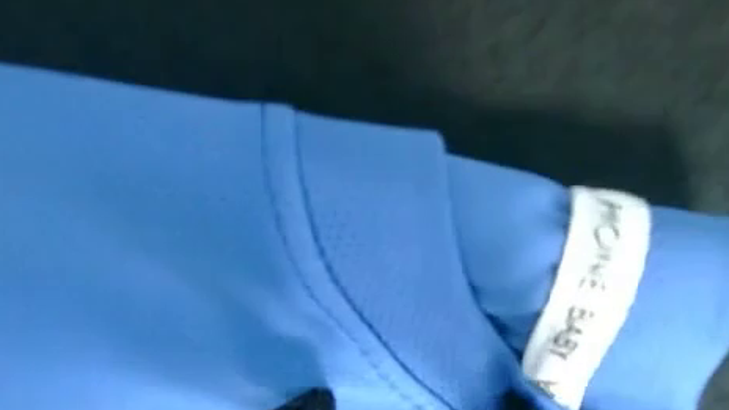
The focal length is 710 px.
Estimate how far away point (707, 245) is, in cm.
11.5
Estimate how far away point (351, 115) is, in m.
0.114
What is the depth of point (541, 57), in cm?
11.1
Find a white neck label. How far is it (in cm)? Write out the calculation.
Location: (585, 303)
Opposite edges: (557, 402), (618, 192)
Size in the image = sqrt((618 - 557)**2 + (402 - 192)**2) = 219 px
Physical size ~ 3.6 cm
Distance from the camera = focal length * physical size / size in the image = 710 * 3.6 / 219 = 11.7 cm
